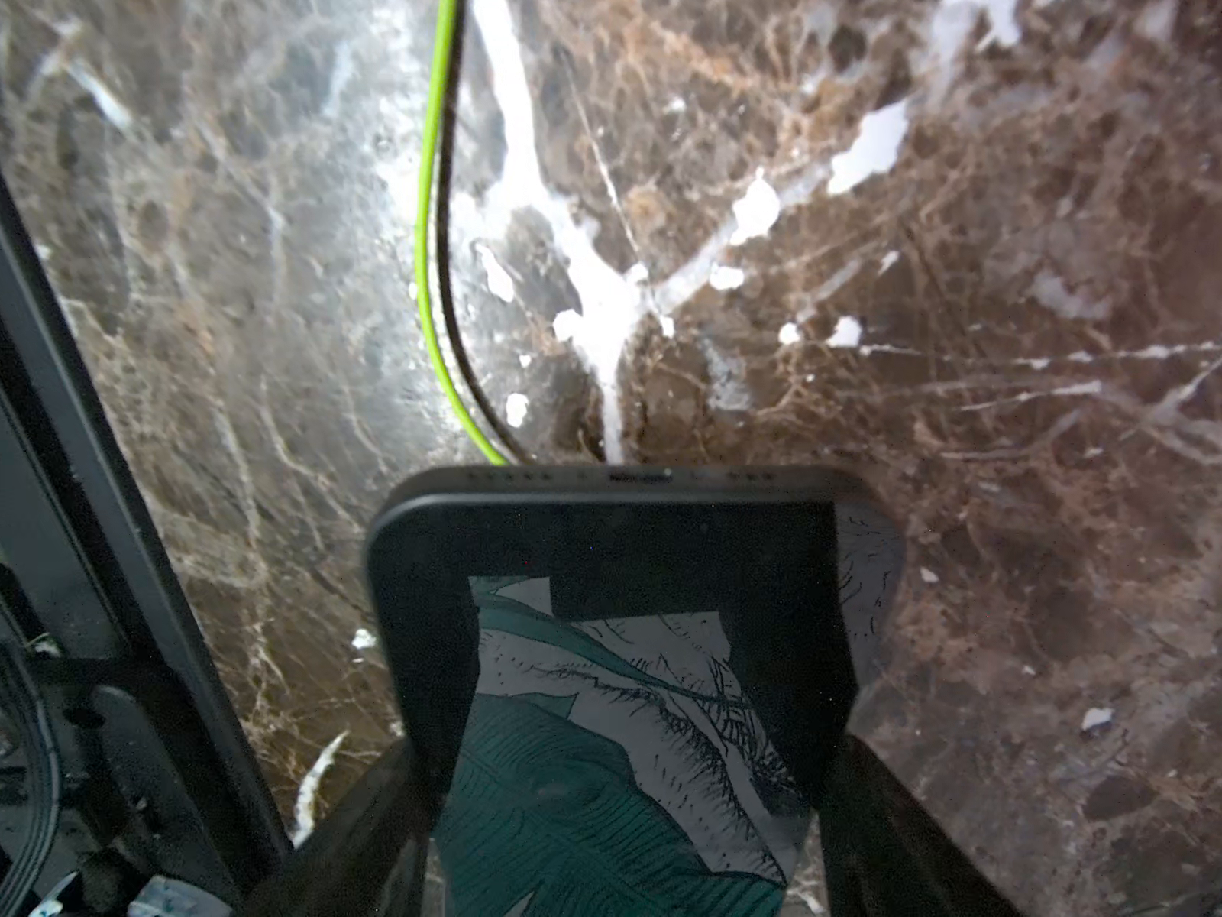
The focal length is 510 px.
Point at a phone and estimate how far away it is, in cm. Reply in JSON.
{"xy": [632, 625], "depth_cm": 6.9}
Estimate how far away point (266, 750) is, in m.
0.149
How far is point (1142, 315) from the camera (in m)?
0.094
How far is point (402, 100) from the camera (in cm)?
8.8
